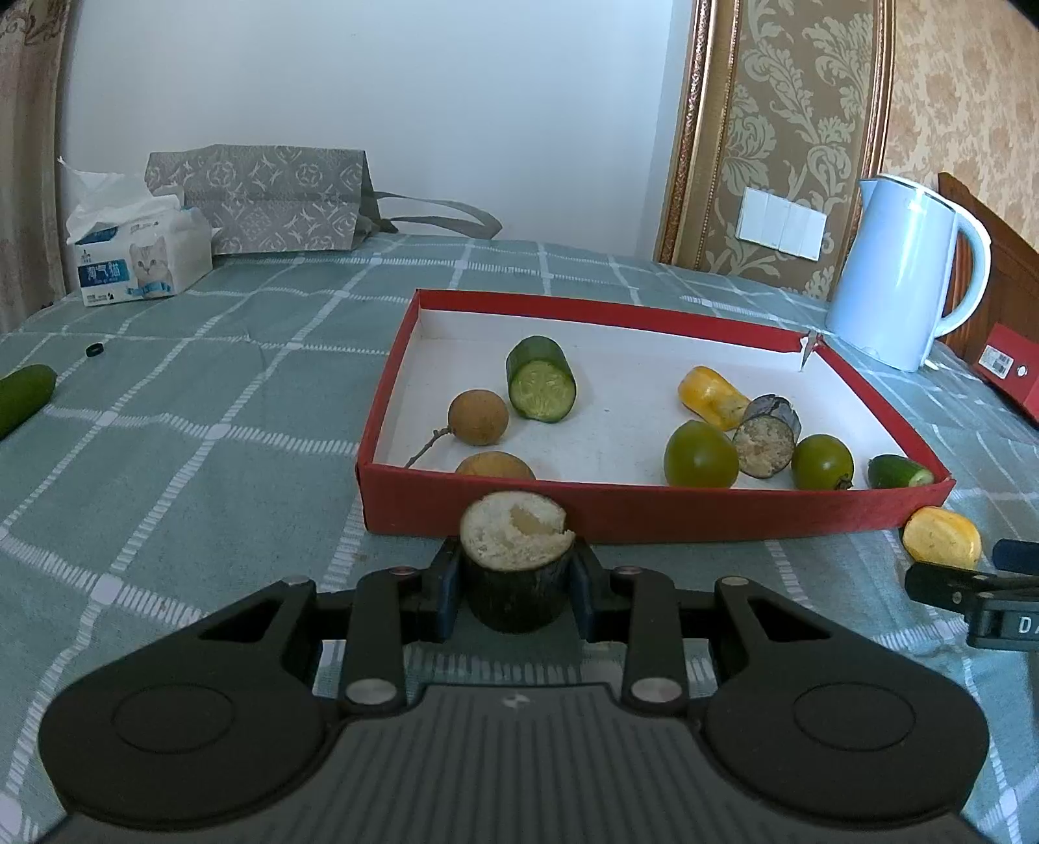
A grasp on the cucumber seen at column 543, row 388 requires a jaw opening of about 32 millimetres.
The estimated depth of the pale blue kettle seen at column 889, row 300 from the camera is 438 millimetres.
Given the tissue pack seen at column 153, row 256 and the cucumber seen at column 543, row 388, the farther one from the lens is the tissue pack.
